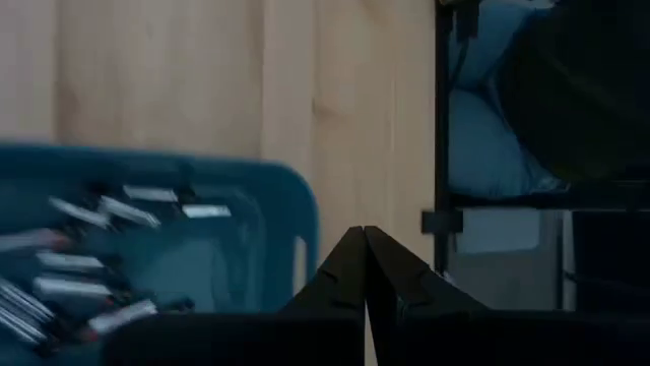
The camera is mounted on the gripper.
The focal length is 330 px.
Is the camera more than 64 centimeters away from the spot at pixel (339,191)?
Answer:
nope
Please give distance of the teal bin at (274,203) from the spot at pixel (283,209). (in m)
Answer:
0.009 meters
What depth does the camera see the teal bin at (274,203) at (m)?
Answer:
0.260 meters
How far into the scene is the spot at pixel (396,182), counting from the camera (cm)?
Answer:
34.1 centimeters
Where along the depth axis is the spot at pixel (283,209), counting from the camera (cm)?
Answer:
25.9 centimeters
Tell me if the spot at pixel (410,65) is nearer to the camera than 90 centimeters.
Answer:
yep
